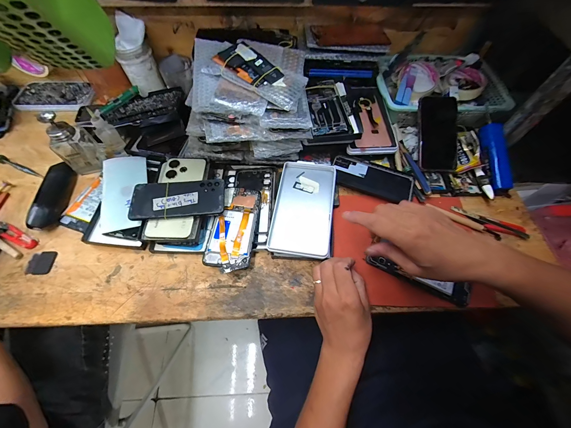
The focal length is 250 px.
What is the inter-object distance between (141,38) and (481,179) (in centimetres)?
73.1

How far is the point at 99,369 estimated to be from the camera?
51.9cm

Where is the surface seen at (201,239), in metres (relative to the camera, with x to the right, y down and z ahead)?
(-0.148, 0.045, 0.437)

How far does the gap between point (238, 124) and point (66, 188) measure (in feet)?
1.176

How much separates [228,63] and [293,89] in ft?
0.368

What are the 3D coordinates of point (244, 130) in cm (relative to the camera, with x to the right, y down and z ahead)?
(-6.9, -14.2, 42.0)

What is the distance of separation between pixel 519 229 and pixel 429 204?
0.485 ft

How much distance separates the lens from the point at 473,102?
1.778 ft

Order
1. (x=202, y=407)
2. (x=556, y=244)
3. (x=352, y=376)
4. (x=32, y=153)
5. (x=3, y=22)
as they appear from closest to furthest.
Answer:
1. (x=3, y=22)
2. (x=352, y=376)
3. (x=556, y=244)
4. (x=32, y=153)
5. (x=202, y=407)

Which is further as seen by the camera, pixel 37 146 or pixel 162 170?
pixel 37 146

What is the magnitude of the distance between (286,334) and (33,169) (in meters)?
0.654

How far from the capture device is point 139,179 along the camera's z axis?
476 mm

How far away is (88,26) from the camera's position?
23.5 centimetres

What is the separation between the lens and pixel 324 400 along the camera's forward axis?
324mm

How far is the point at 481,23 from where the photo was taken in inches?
19.34

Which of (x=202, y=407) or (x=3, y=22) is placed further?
(x=202, y=407)

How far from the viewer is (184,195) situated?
434 millimetres

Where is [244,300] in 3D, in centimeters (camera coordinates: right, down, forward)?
(-6.5, 13.6, 38.9)

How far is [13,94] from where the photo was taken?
592mm

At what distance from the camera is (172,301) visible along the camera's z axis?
1.271ft

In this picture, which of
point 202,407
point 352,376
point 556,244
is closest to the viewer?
point 352,376

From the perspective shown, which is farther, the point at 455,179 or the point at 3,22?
the point at 455,179

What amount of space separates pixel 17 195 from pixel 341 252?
24.70 inches
